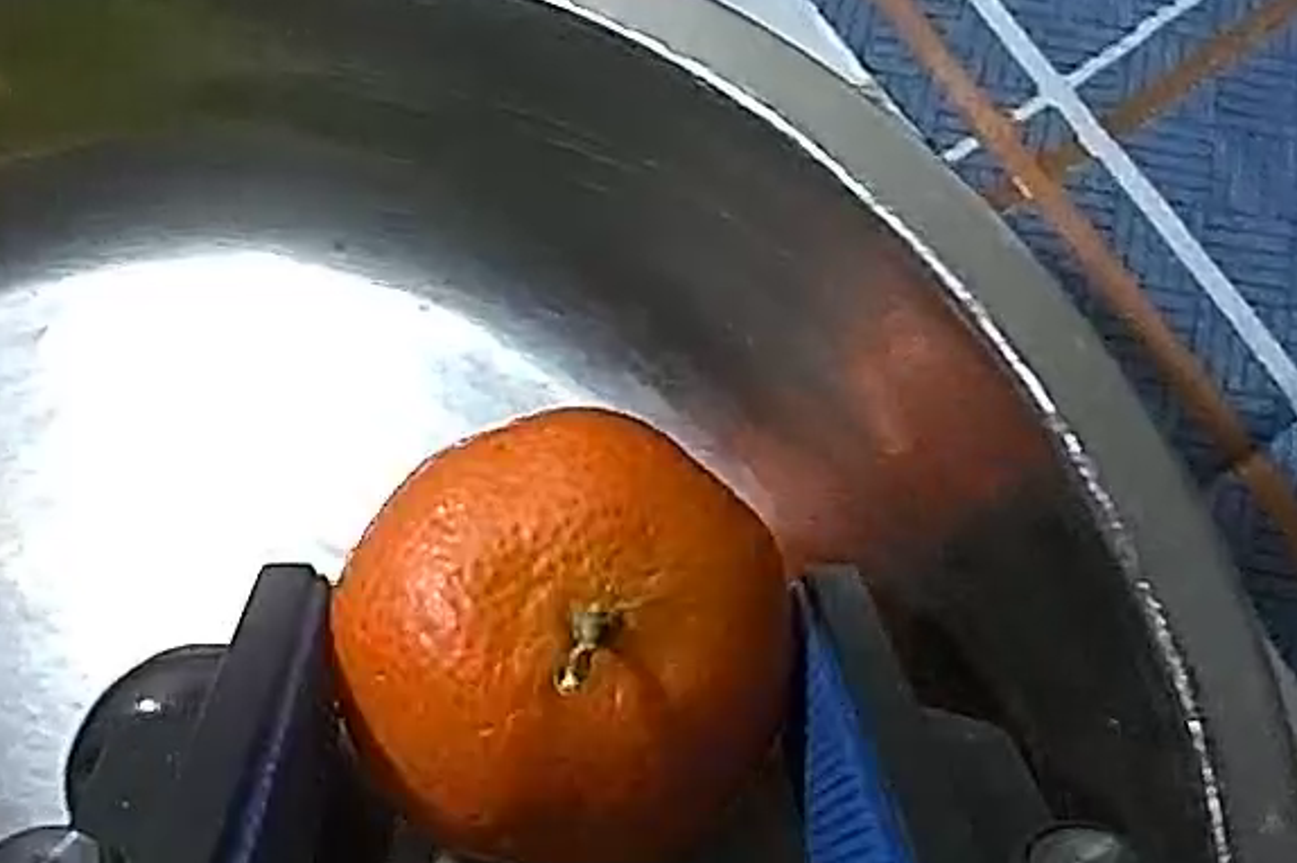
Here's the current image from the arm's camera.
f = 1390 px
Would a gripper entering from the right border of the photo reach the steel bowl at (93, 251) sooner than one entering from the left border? no
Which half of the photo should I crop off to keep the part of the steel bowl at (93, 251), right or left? right
